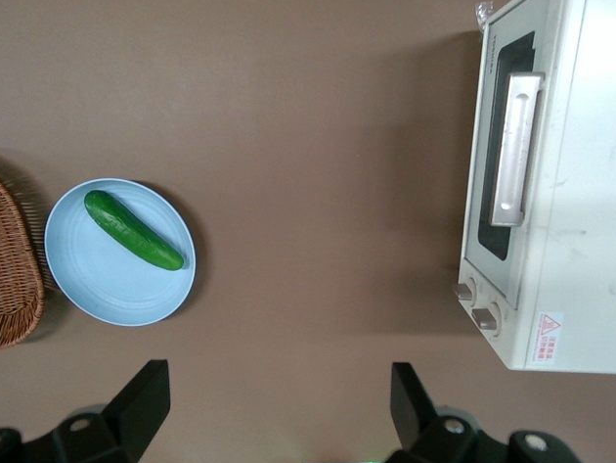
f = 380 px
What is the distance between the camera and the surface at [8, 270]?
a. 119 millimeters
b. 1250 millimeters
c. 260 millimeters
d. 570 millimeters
d
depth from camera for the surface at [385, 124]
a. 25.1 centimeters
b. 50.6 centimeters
b
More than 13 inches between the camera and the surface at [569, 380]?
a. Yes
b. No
a
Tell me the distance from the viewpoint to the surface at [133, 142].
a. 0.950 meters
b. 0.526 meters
b
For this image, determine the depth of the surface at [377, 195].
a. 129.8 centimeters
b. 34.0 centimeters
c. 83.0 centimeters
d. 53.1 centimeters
d
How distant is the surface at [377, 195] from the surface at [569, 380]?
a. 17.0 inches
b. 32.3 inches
a
